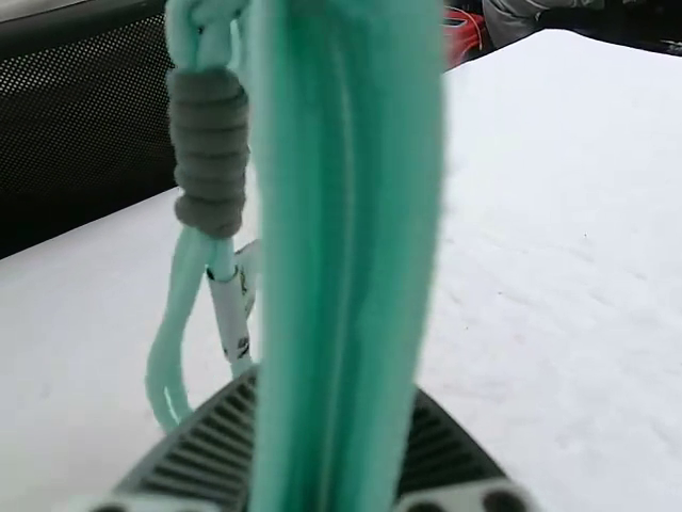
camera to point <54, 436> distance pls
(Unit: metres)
Looks like 0.288 metres.
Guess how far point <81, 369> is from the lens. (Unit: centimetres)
I'd estimate 32.1 centimetres.
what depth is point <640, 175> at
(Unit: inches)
It's about 13.5 inches away.
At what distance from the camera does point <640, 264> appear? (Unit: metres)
It's roughly 0.290 metres from the lens.
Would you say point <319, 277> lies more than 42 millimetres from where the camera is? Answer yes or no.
yes
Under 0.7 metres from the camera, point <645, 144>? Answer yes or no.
yes
